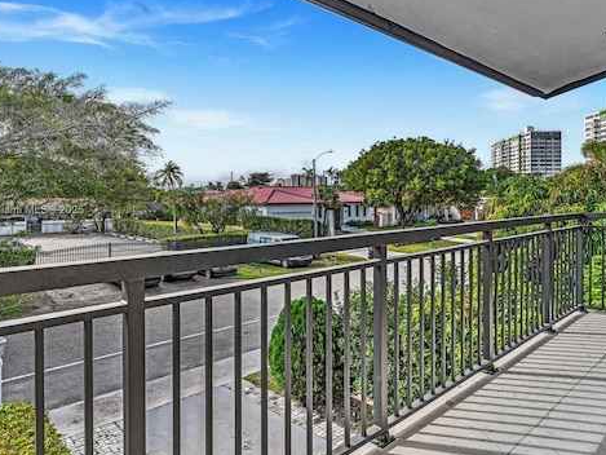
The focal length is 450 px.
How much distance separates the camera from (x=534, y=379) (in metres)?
2.40

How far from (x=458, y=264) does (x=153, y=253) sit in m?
1.86

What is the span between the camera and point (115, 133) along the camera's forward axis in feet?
55.3

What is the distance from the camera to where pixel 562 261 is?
11.2 feet

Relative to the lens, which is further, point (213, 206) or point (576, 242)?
point (213, 206)

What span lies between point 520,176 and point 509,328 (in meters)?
7.41

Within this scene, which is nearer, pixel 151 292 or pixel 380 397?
pixel 151 292

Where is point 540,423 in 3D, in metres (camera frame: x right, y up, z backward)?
(1.04, -0.85, -1.94)

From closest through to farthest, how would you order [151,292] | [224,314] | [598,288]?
[151,292], [598,288], [224,314]

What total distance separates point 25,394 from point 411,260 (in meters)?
7.77

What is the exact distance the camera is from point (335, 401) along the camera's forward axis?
20.4ft

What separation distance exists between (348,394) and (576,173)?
9964mm

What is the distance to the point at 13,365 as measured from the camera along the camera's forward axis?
8982mm

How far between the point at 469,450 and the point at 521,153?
149ft

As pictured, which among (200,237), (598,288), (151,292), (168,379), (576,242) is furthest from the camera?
(200,237)

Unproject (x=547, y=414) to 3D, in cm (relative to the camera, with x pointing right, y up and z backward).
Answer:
(111, -85, -202)

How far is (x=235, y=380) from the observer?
51.8 inches

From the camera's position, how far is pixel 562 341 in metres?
2.97

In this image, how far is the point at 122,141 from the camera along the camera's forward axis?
17.1m

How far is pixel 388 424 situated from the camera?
1.84m

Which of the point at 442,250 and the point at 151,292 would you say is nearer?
the point at 151,292

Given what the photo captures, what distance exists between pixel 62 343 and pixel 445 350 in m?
9.81

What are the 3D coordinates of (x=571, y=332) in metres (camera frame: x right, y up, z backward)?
(1.94, -0.76, -3.15)
